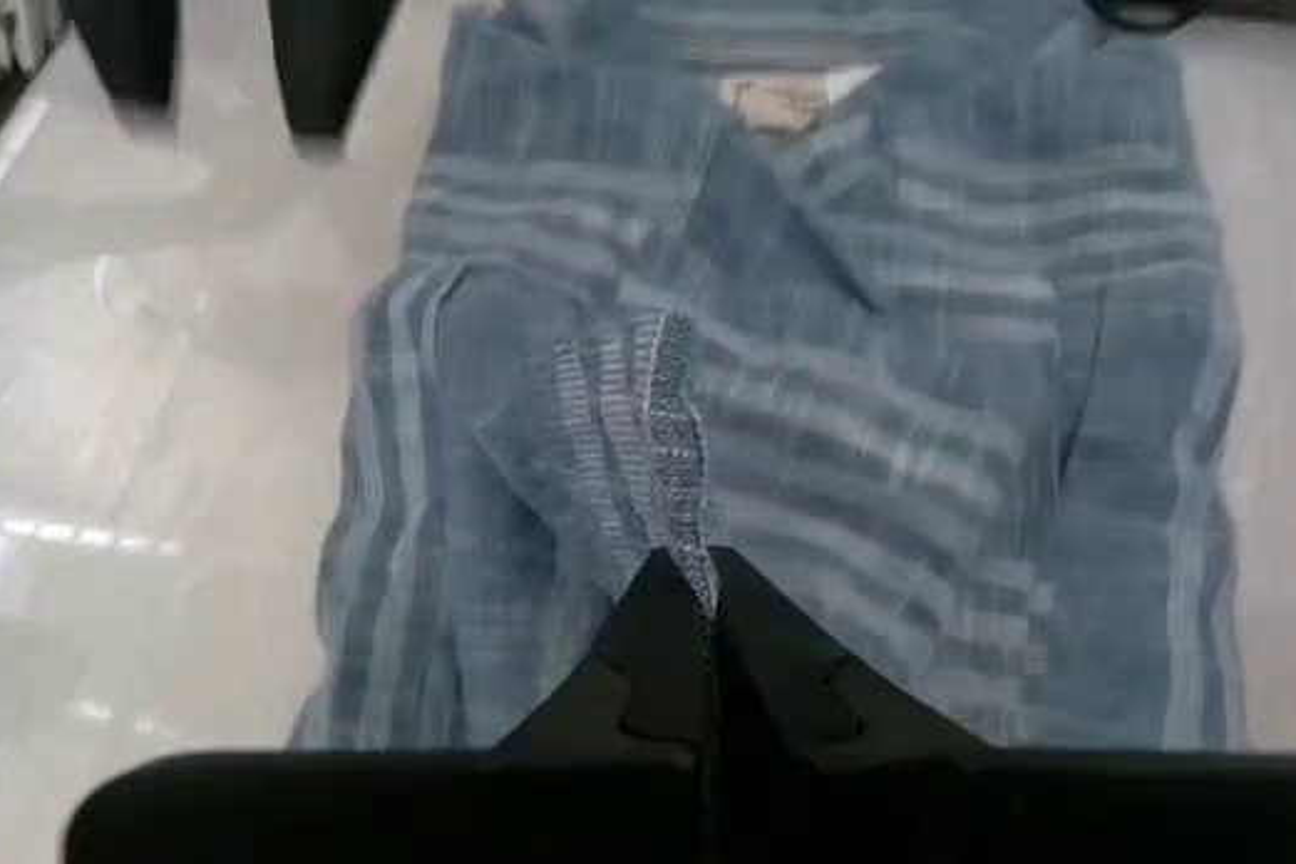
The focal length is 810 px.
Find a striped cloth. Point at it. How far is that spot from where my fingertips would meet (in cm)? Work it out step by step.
Where the fingertips would meet: at (694, 588), depth ≈ 10.9 cm
Striped cloth: at (835, 346), depth ≈ 23.9 cm
Ahead = object depth − fingertip depth = 23.9 − 10.9 = 13.0 cm
Right of the fingertips ≈ 5.5 cm
Down from the fingertips ≈ -4.9 cm
Straight-line distance = √(ahead² + right² + down²) = √(13.0² + 5.5² + (-4.9)²) = 14.9 cm
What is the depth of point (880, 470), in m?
0.22
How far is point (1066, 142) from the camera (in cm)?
26.2
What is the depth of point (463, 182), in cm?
28.1
